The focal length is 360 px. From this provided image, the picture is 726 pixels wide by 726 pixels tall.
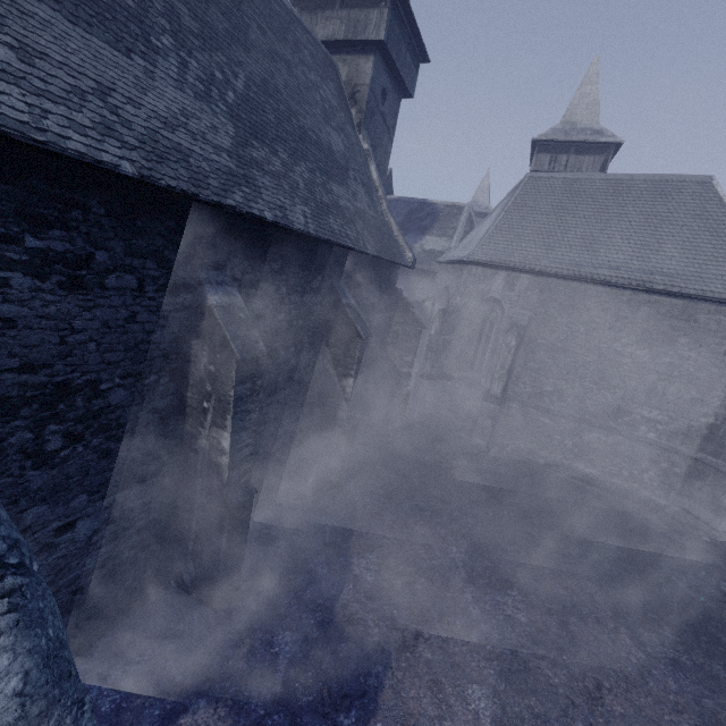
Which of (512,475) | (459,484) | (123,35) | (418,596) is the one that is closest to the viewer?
(123,35)

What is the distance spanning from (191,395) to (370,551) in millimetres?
5693

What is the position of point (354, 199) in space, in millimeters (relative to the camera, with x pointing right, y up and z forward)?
(-256, 4932, 10922)

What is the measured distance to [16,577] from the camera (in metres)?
2.63

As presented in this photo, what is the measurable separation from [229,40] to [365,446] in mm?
12044

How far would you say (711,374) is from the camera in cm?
1202

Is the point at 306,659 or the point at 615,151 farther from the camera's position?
the point at 615,151

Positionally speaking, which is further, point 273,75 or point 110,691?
point 273,75

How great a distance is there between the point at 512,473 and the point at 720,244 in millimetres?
10760

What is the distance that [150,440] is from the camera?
564cm

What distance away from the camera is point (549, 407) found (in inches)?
583

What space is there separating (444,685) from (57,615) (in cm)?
609

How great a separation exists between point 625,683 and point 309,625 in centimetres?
596

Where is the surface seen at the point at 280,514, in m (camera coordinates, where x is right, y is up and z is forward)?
(-2.13, -3.92, 9.39)

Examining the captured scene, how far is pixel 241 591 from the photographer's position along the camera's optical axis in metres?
7.07

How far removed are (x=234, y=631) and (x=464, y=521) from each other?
6717 millimetres

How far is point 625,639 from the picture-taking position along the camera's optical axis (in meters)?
7.67

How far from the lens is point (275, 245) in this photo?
7.04 metres

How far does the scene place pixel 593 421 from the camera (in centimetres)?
1400

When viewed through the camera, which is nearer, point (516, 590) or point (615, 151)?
point (516, 590)

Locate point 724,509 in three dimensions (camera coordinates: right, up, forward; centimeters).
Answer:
(1135, -461, 1140)

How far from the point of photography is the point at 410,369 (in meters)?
14.3

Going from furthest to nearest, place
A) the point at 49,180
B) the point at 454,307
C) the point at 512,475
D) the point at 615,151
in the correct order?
the point at 615,151 → the point at 454,307 → the point at 512,475 → the point at 49,180
